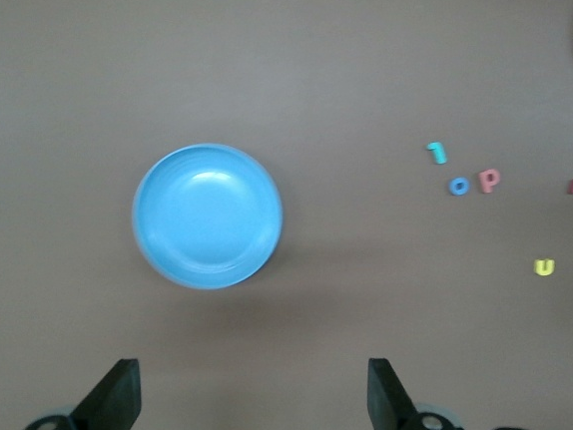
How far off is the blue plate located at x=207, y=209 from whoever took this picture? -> 54.0 centimeters from the camera.
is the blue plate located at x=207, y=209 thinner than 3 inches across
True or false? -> false
